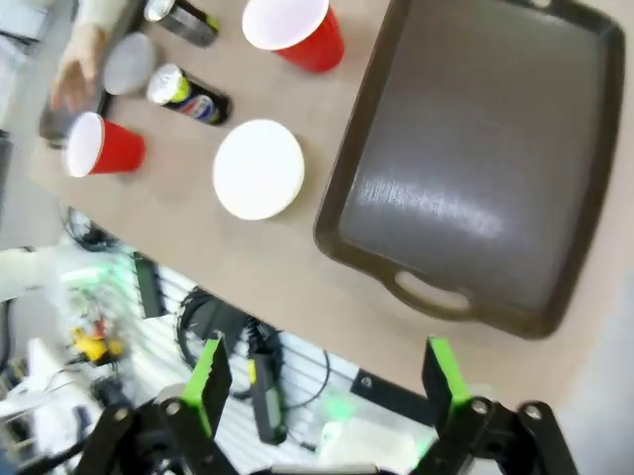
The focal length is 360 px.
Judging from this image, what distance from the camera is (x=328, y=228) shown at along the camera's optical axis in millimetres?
400

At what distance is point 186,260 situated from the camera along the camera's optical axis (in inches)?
19.23

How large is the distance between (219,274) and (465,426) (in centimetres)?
42.4

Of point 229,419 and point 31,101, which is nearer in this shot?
point 229,419

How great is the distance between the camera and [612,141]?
0.272 meters

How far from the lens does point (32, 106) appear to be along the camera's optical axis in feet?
7.374

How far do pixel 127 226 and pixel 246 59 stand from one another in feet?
1.067

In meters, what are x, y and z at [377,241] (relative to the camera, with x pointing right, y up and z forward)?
(0.061, 0.004, 0.391)

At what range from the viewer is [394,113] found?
0.375 meters

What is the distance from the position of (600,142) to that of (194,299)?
0.677 meters

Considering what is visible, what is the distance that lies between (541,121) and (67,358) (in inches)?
48.87

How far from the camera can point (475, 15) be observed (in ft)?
1.088

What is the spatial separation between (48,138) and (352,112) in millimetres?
722

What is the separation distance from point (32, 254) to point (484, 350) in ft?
2.884

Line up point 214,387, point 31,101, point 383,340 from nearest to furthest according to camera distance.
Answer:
1. point 214,387
2. point 383,340
3. point 31,101

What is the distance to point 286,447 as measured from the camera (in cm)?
61.4

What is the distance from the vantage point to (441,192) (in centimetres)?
36.3

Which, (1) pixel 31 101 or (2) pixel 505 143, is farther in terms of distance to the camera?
(1) pixel 31 101

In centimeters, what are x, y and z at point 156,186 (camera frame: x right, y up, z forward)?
(-25.4, 9.0, 50.7)

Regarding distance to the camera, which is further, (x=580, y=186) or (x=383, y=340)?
(x=383, y=340)

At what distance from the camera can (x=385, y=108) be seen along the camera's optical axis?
378mm

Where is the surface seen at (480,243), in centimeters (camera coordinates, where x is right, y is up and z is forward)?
(16.6, 0.1, 35.0)

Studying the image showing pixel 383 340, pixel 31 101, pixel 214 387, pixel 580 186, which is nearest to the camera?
pixel 214 387
